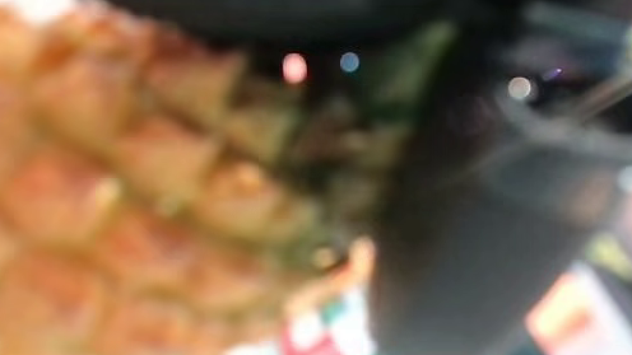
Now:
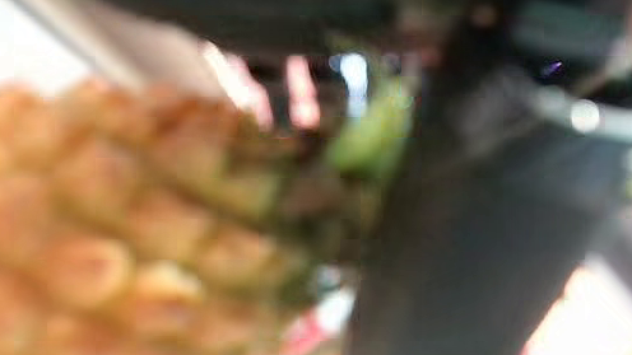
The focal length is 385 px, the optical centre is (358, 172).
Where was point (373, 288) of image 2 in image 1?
on the gripper
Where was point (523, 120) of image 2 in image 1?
on the gripper
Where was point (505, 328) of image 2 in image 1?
on the gripper
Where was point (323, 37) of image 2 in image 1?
on the gripper
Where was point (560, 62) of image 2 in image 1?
on the gripper
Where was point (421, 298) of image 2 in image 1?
on the gripper
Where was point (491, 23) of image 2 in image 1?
on the gripper
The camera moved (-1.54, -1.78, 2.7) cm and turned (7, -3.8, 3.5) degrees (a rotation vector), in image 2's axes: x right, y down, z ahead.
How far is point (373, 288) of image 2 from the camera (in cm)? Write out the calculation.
In image 1: it moves with the camera, so can't triangulate
Depth ≈ 7.0 cm
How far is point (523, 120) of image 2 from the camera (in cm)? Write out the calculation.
In image 1: it moves with the camera, so can't triangulate
Depth ≈ 4.5 cm
